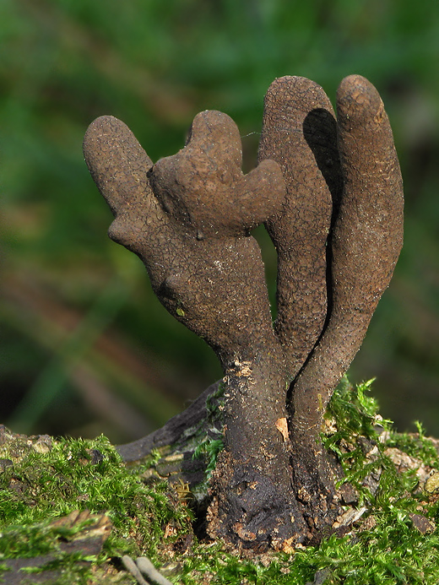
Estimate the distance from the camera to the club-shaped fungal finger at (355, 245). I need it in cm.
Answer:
roughly 12.7cm
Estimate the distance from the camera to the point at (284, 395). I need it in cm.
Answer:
roughly 13.5cm
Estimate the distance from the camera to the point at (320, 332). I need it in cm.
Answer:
roughly 13.6cm
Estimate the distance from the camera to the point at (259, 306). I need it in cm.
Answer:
roughly 13.1cm
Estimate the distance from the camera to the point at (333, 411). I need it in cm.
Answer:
roughly 14.0cm
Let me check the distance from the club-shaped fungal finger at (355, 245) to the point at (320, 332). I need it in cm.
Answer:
roughly 1.6cm
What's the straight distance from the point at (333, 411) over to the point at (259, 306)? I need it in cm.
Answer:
roughly 2.1cm
